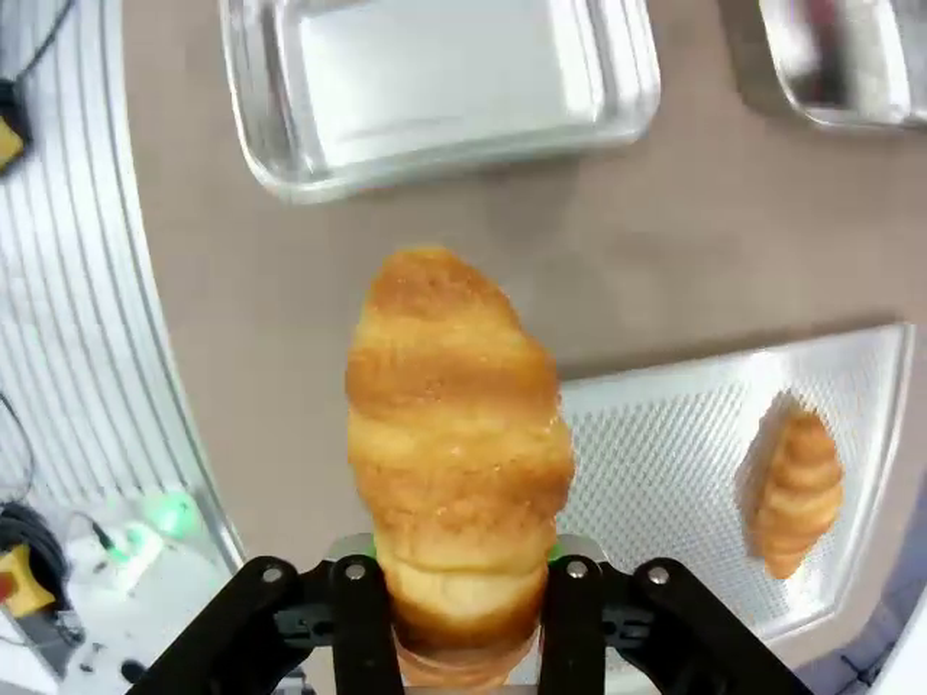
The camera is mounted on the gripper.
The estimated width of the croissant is 0.043 m.
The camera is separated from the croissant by 0.093 m.
